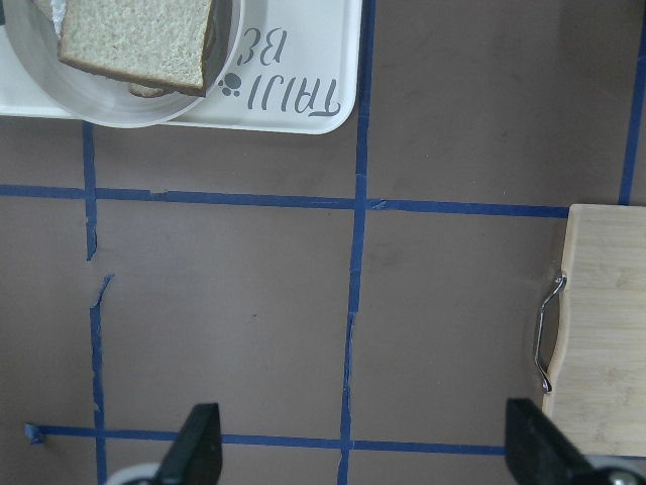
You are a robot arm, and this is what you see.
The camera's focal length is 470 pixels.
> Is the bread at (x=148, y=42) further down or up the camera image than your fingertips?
up
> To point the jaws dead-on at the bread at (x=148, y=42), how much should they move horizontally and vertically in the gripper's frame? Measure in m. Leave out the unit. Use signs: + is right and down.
[-0.138, -0.184]
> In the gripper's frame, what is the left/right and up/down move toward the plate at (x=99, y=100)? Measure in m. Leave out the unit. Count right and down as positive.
[-0.211, -0.159]
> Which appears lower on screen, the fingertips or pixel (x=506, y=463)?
pixel (x=506, y=463)
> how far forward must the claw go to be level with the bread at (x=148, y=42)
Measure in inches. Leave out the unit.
7.5
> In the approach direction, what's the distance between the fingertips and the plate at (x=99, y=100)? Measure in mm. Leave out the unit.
265
